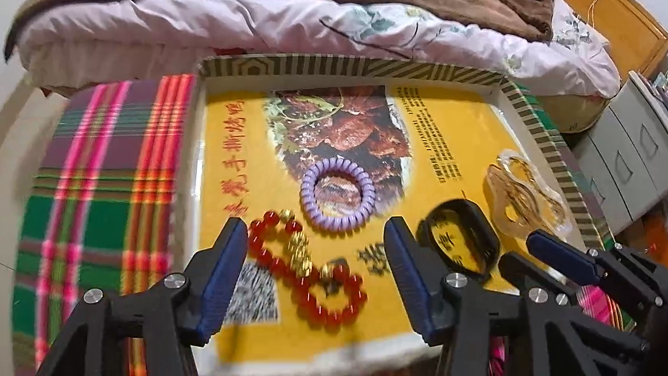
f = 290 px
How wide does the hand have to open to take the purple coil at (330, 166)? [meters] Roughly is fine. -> 0.05 meters
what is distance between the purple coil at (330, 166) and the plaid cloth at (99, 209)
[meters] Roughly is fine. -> 0.17 meters
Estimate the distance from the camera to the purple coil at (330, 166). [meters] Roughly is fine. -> 0.21 meters
